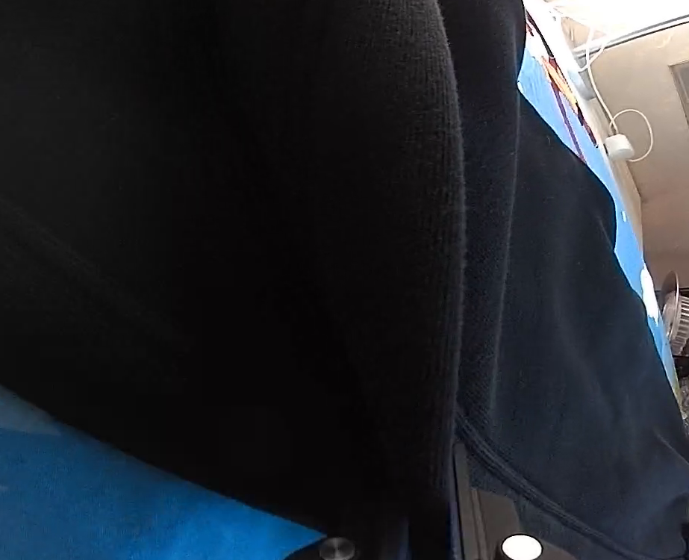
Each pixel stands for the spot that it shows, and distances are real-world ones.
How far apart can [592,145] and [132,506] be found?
1.654 ft

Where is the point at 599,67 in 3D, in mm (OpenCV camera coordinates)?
(452, -425, 709)

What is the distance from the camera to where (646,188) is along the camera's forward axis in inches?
31.55

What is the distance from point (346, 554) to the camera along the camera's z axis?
0.07 m

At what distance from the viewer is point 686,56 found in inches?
23.64

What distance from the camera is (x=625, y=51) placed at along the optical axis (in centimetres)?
66.2

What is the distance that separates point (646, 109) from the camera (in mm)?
708

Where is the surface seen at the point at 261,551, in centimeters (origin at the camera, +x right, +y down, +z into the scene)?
(-2.3, 6.5, 9.8)

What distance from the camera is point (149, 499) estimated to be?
0.09 m

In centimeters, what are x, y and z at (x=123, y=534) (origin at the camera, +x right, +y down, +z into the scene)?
(-4.9, 5.0, 7.7)

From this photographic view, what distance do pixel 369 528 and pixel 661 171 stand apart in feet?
3.18

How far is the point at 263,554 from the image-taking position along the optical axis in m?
0.10

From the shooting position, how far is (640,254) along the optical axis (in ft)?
1.62

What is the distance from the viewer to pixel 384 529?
0.273 ft
